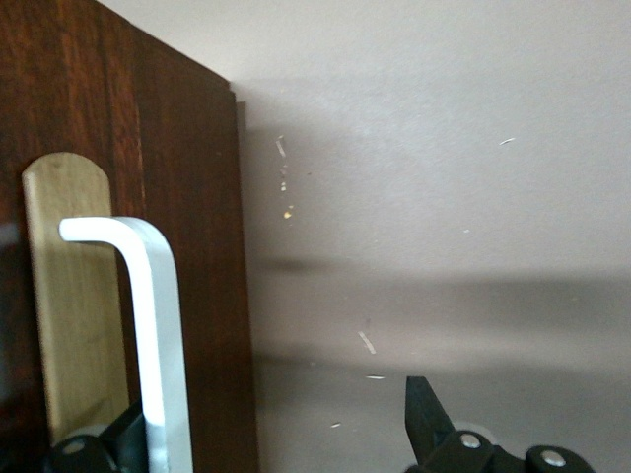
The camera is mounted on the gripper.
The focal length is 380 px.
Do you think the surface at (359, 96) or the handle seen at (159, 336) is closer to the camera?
handle seen at (159, 336)
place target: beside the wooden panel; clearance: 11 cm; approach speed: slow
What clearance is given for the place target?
The clearance given is 11 cm.
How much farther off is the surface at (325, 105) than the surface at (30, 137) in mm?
126
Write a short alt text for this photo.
A silver bent handle stands in front of a dark brown wooden panel beside a scuffed, pale wall.
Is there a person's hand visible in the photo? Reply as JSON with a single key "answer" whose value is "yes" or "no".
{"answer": "no"}
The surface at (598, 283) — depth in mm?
209
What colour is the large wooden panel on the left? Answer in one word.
Brown
